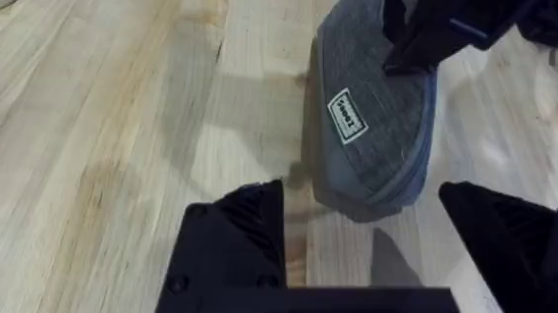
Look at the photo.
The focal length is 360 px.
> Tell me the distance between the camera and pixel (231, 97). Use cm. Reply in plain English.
That's 31.5 cm.
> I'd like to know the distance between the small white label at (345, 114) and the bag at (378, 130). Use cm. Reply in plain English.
3.0 cm
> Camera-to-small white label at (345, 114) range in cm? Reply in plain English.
25.1 cm.
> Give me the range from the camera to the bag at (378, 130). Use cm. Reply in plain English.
The camera is 22.9 cm from the bag at (378, 130).
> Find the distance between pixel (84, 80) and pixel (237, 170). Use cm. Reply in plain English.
About 14.5 cm, straight-line.
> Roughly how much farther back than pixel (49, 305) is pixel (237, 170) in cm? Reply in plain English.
Pixel (237, 170) is farther by 7.3 cm.
